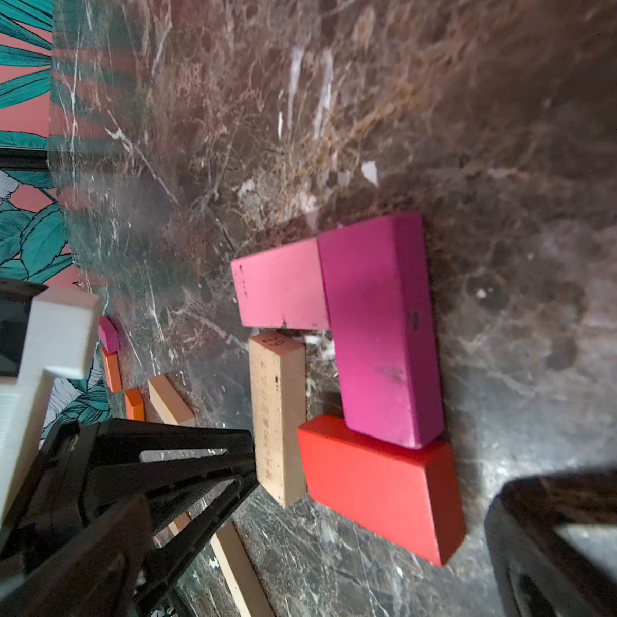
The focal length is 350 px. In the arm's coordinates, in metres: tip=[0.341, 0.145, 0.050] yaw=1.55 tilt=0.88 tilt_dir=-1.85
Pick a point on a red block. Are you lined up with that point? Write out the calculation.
Red block: at (392, 487)
Going straight down, the gripper lands at: (373, 474)
Offset right in the picture: about 0.007 m
Offset up in the picture: about 0.000 m
Picture right, in the arm's axes = (cos(yaw), sin(yaw)) = (cos(1.55), sin(1.55)) = (0.021, 1.000)
Picture up, in the arm's axes = (-sin(yaw), cos(yaw)) = (-1.000, 0.021)
Move = offset right * picture right + offset up * picture up = 0.007 * (0.021, 1.000) + 0.000 * (-1.000, 0.021) = (0.000, 0.007) m
Target = tip + move = (0.341, 0.145) + (0.000, 0.007) = (0.341, 0.152) m
Length of the move = sqrt(0.000^2 + 0.007^2) = 0.007 m
Lined up (within 0.02 m)? 0.007 < 0.02, so yes
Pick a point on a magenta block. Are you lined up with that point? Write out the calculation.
Magenta block: at (375, 264)
Going straight down, the gripper lands at: (373, 474)
Offset right in the picture: about -0.001 m
Offset up in the picture: about 0.062 m
Picture right, in the arm's axes = (cos(yaw), sin(yaw)) = (cos(1.55), sin(1.55)) = (0.021, 1.000)
Picture up, in the arm's axes = (-sin(yaw), cos(yaw)) = (-1.000, 0.021)
Move = offset right * picture right + offset up * picture up = -0.001 * (0.021, 1.000) + 0.062 * (-1.000, 0.021) = (-0.062, 0.000) m
Target = tip + move = (0.341, 0.145) + (-0.062, 0.000) = (0.279, 0.145) m
Length of the move = sqrt((-0.062)^2 + 0.000^2) = 0.062 m
Lined up (within 0.02 m)? 0.062 >= 0.02, so no
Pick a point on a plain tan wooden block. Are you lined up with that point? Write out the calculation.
Plain tan wooden block: at (275, 352)
Going straight down, the gripper lands at: (373, 474)
Offset right in the picture: about -0.053 m
Offset up in the picture: about 0.023 m
Picture right, in the arm's axes = (cos(yaw), sin(yaw)) = (cos(1.55), sin(1.55)) = (0.021, 1.000)
Picture up, in the arm's axes = (-sin(yaw), cos(yaw)) = (-1.000, 0.021)
Move = offset right * picture right + offset up * picture up = -0.053 * (0.021, 1.000) + 0.023 * (-1.000, 0.021) = (-0.024, -0.053) m
Target = tip + move = (0.341, 0.145) + (-0.024, -0.053) = (0.317, 0.092) m
Length of the move = sqrt((-0.024)^2 + (-0.053)^2) = 0.058 m
Lined up (within 0.02 m)? 0.058 >= 0.02, so no
